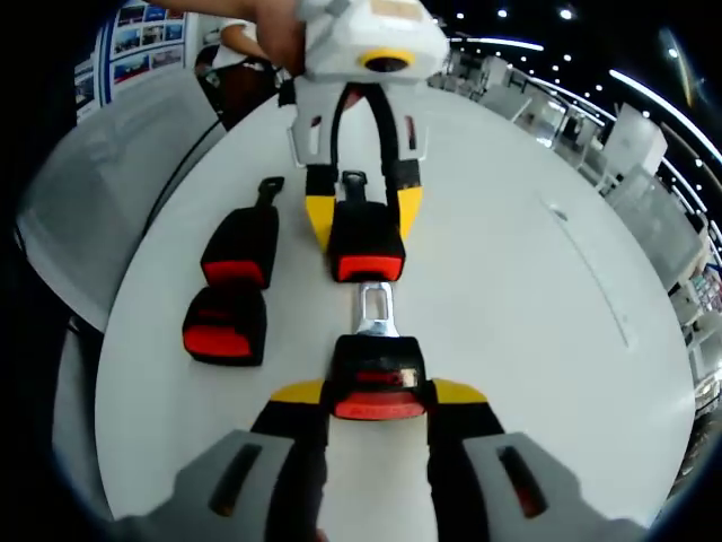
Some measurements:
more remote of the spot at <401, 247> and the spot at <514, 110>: spot at <514, 110>
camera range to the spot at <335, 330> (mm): 150
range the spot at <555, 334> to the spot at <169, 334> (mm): 320
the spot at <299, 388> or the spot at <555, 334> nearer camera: spot at <299, 388>
